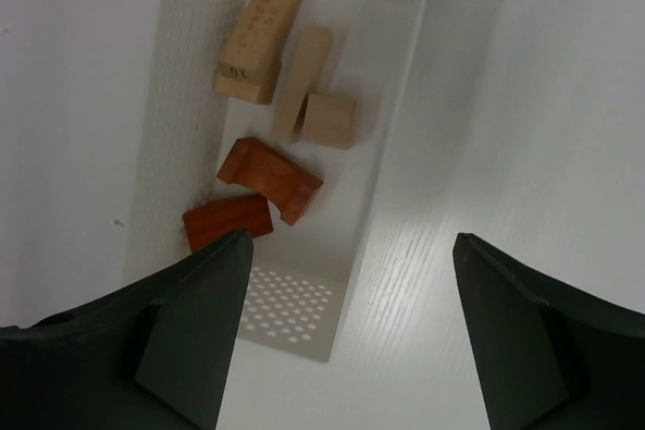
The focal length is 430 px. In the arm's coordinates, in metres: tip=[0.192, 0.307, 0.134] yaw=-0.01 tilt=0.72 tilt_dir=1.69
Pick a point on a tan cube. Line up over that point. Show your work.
Tan cube: pixel (332, 114)
Where the gripper would land: (373, 188)
Error right in the image: about -0.022 m
Error up in the image: about 0.049 m
Image right, in the arm's axes = (cos(yaw), sin(yaw)) = (cos(-0.01), sin(-0.01)) = (1.000, -0.010)
Image up, in the arm's axes = (-sin(yaw), cos(yaw)) = (0.010, 1.000)
Move = error right * image right + error up * image up = -0.022 * (1.000, -0.010) + 0.049 * (0.010, 1.000) = (-0.022, 0.049) m
New position = tip + move = (0.192, 0.307) + (-0.022, 0.049) = (0.170, 0.356) m
Length of the move = sqrt((-0.022)^2 + 0.049^2) = 0.054 m
Lined up before moving (within 0.02 m)? 0.054 >= 0.02, so no
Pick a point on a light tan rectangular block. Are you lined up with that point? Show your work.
Light tan rectangular block: pixel (310, 56)
Where the gripper would land: (373, 188)
Error right in the image: about -0.037 m
Error up in the image: about 0.085 m
Image right, in the arm's axes = (cos(yaw), sin(yaw)) = (cos(-0.01), sin(-0.01)) = (1.000, -0.010)
Image up, in the arm's axes = (-sin(yaw), cos(yaw)) = (0.010, 1.000)
Move = error right * image right + error up * image up = -0.037 * (1.000, -0.010) + 0.085 * (0.010, 1.000) = (-0.036, 0.085) m
New position = tip + move = (0.192, 0.307) + (-0.036, 0.085) = (0.156, 0.392) m
Length of the move = sqrt((-0.036)^2 + 0.085^2) = 0.092 m
Lined up (within 0.02 m)? 0.092 >= 0.02, so no
